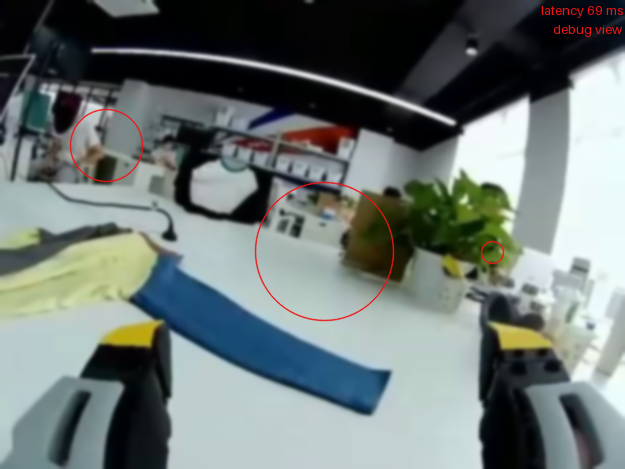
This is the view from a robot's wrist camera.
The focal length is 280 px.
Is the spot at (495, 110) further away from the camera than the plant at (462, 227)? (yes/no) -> Yes.
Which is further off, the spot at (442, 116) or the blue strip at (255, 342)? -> The spot at (442, 116).
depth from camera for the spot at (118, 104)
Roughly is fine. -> Roughly 16 feet.
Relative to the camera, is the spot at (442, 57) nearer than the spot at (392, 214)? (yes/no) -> No.
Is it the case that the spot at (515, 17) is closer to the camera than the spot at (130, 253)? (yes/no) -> No.
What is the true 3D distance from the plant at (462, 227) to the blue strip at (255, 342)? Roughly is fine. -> Roughly 2 feet.
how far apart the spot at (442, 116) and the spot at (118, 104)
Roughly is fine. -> Roughly 23 feet.
